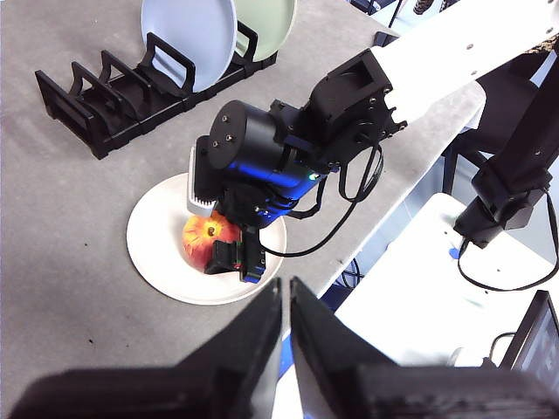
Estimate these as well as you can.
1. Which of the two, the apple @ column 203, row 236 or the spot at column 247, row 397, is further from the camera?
apple @ column 203, row 236
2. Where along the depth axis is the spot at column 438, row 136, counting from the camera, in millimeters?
749
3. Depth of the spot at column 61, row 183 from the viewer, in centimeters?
53.2
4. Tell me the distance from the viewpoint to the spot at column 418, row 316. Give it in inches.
20.4
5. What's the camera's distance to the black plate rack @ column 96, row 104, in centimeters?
59.7
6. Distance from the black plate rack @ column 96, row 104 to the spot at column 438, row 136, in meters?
0.591
